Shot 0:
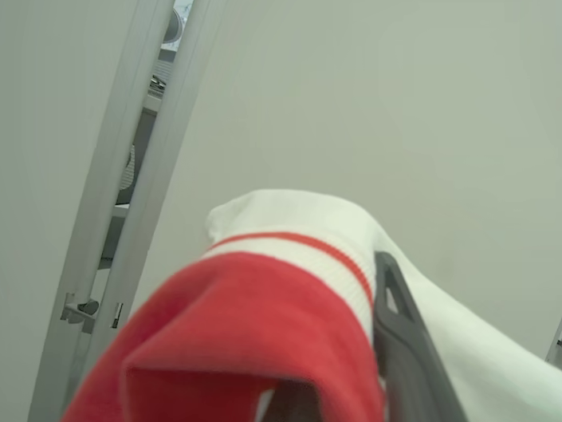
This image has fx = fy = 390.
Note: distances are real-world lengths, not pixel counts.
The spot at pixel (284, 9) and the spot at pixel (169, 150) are 24 centimeters apart.
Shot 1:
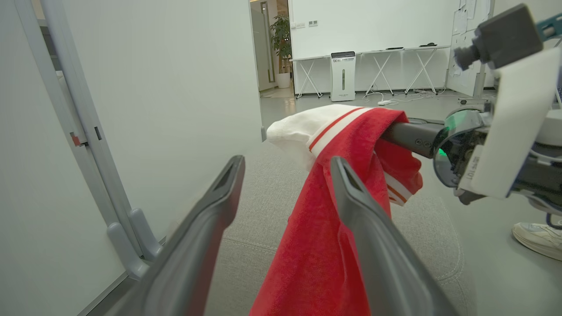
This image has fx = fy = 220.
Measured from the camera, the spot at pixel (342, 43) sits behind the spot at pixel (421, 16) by 53 centimeters.
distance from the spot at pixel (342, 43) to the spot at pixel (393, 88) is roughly 109 centimeters
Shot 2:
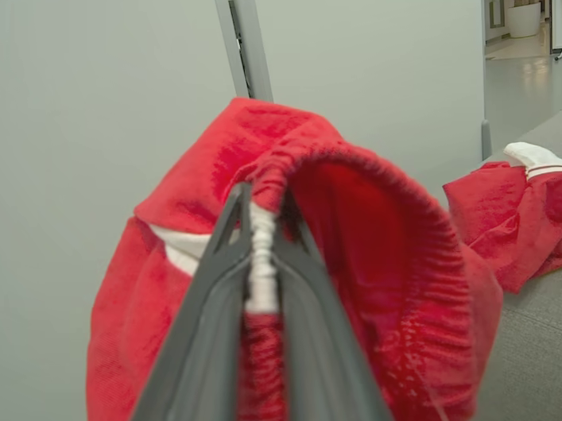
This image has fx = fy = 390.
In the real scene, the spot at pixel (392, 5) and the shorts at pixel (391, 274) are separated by 103 centimeters, point to point.
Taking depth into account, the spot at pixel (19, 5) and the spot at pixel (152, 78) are 21 centimeters apart.
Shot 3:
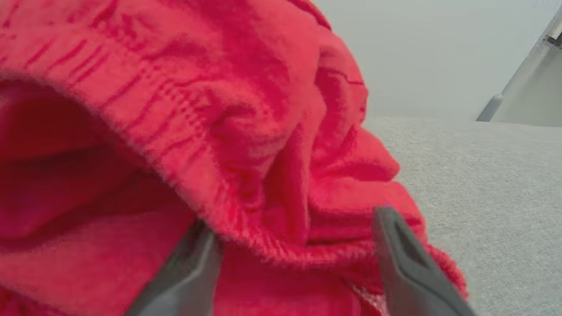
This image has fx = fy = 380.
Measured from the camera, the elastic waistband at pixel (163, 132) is 8 centimeters away.
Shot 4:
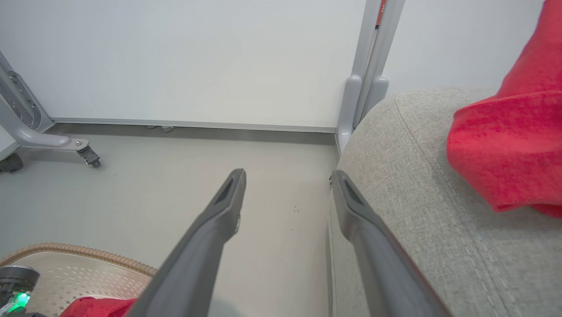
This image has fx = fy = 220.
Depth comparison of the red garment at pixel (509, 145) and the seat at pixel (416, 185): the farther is the seat.
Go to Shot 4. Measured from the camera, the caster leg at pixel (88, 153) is 58 centimeters away.
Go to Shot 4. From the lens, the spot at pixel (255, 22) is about 47 centimeters away.
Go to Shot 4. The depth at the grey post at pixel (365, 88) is 56 centimeters.
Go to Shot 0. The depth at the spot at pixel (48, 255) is 50 centimeters.
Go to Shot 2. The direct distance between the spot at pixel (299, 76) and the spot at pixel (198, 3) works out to 26 centimeters.
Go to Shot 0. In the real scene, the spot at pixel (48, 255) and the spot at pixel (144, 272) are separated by 11 centimeters, point to point.
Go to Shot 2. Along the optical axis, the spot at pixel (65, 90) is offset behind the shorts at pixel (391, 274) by 41 centimeters.
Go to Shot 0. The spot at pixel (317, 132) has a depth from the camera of 57 centimeters.
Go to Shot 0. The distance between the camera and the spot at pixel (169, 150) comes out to 53 centimeters.
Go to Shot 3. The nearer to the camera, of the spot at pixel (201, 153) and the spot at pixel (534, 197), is the spot at pixel (201, 153).
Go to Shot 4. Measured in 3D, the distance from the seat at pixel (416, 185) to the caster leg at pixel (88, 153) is 77 centimeters.
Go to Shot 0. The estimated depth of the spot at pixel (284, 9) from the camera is 53 centimeters.
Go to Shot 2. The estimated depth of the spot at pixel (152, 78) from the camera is 60 centimeters.
